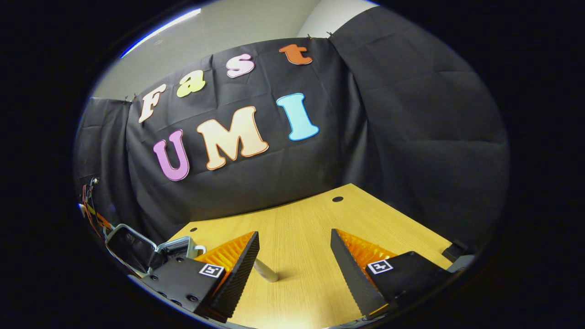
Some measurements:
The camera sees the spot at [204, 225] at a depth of 71.7 centimetres.
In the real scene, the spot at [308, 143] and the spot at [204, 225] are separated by 84.2 centimetres, point to point.
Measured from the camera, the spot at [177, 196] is 72.3 centimetres away.
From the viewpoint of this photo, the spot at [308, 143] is 76.7 centimetres away.
